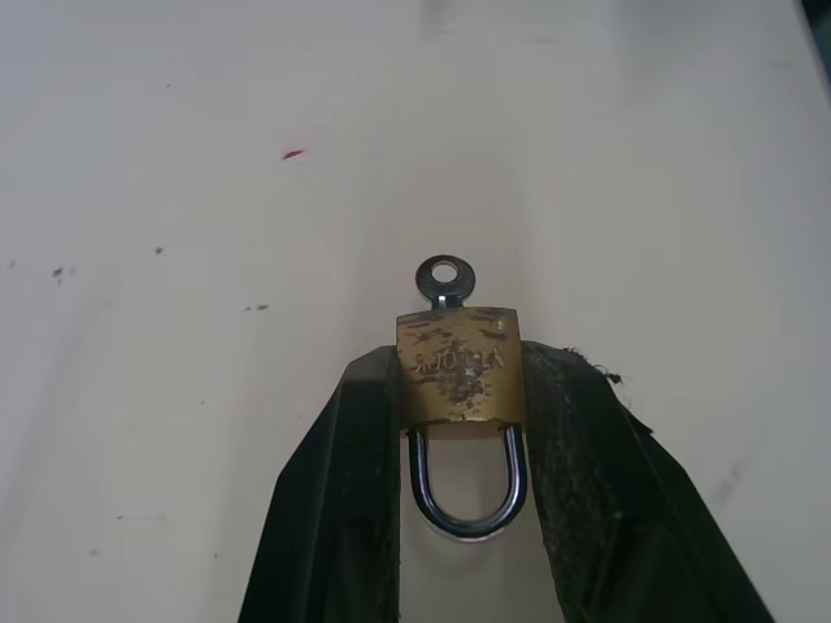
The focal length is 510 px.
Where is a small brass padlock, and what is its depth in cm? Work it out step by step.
Position in the image: (460, 353)
Edges: (454, 257), (470, 539)
Apparent size = sqrt((470 - 454)^2 + (539 - 257)^2) = 282 px
Real size: about 5.3 cm
Distance = focal length * real size / apparent size = 510 * 5.3 / 282 = 9.6 cm
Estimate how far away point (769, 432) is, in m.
0.109
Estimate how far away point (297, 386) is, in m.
0.128
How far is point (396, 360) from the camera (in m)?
0.094
